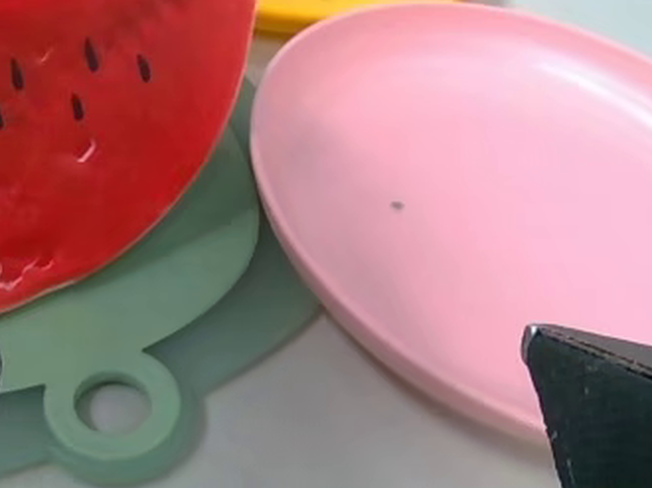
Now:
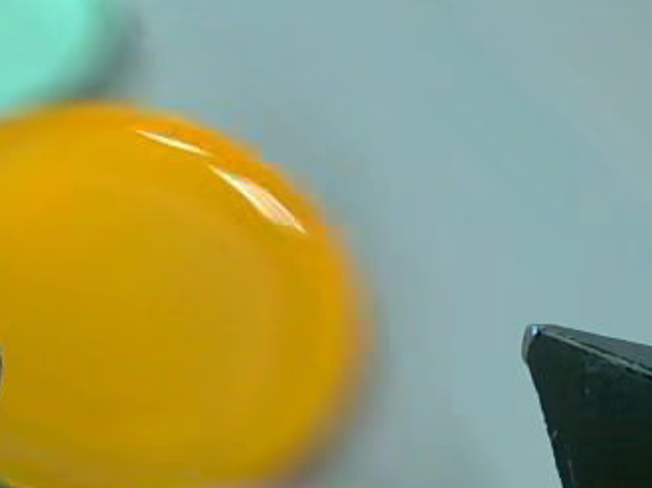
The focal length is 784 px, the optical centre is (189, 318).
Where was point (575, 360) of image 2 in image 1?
on the gripper
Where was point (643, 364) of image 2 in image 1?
on the gripper
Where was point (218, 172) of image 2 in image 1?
out of view
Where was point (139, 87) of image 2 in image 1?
out of view
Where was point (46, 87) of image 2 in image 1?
out of view
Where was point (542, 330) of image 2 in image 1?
on the gripper
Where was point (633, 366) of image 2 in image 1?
on the gripper
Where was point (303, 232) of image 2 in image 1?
out of view
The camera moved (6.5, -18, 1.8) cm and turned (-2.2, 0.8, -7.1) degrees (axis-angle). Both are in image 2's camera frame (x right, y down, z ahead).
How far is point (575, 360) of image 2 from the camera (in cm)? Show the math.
Match in image 1: it moves with the camera, so can't triangulate
Depth by eye ~ 9.0 cm
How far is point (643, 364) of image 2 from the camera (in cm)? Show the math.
Match in image 1: it moves with the camera, so can't triangulate
Depth by eye ~ 7.8 cm
